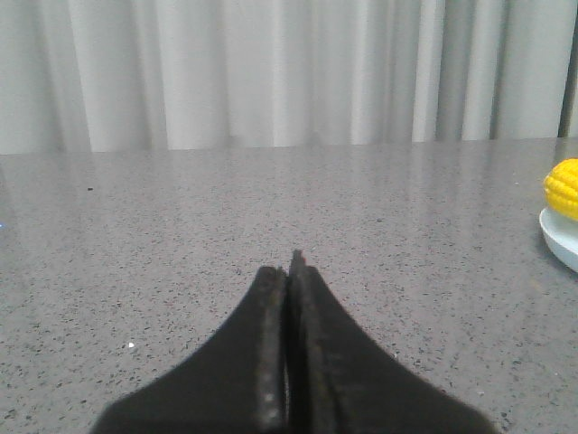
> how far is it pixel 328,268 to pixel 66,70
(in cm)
I'd say 59.2 centimeters.
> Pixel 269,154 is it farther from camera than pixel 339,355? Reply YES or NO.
YES
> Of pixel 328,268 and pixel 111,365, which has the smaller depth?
Pixel 111,365, by the look of it.
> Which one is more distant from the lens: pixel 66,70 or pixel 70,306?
Pixel 66,70 is deeper.
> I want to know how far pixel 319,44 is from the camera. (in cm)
I'd estimate 71.4 centimeters.
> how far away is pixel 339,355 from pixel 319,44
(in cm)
Close to 69.6 centimeters.
